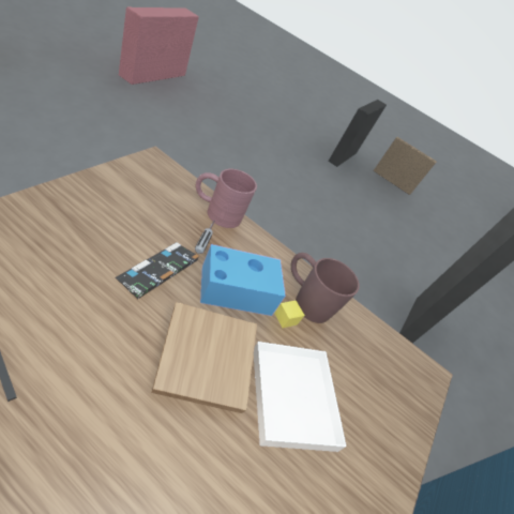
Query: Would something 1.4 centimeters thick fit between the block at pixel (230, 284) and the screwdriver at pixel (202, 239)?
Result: yes
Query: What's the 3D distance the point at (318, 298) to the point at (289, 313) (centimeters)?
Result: 5.0
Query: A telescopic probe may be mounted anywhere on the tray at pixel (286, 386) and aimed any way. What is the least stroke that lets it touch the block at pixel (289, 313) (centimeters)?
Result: 4.3
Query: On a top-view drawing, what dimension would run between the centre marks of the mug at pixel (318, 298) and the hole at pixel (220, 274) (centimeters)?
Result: 17.9
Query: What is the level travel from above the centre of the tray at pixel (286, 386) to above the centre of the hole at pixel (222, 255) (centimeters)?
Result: 21.7
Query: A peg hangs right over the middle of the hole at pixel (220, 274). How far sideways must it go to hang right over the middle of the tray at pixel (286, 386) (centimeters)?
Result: 18.7
